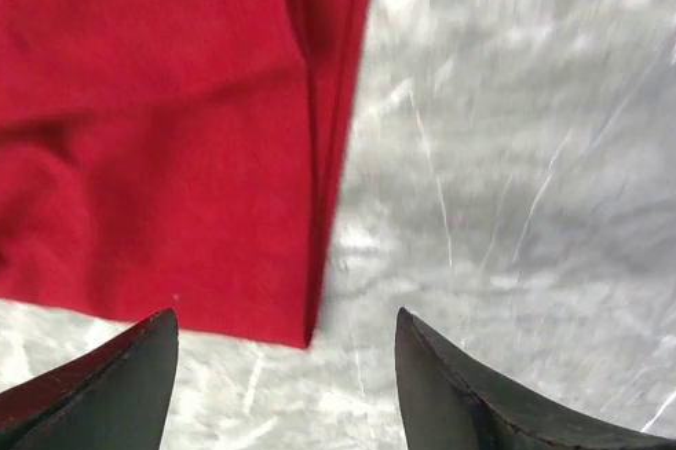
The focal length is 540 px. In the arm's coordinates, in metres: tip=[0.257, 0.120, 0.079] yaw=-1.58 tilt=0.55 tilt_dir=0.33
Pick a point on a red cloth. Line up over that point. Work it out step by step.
Red cloth: at (101, 119)
Spot straight below the gripper: (325, 244)
Error right in the image ≈ -0.087 m
Error up in the image ≈ 0.047 m
Image right, in the arm's axes = (cos(yaw), sin(yaw)) = (cos(-1.58), sin(-1.58)) = (-0.009, -1.000)
Image up, in the arm's axes = (-sin(yaw), cos(yaw)) = (1.000, -0.009)
Move = error right × image right + error up × image up = -0.087 × (-0.009, -1.000) + 0.047 × (1.000, -0.009) = (0.048, 0.087) m
Target = tip + move = (0.257, 0.120) + (0.048, 0.087) = (0.305, 0.207) m
Length of the move = √(0.048² + 0.087²) = 0.099 m
Already lined up (within 0.02 m)? 0.099 ≥ 0.02, so no
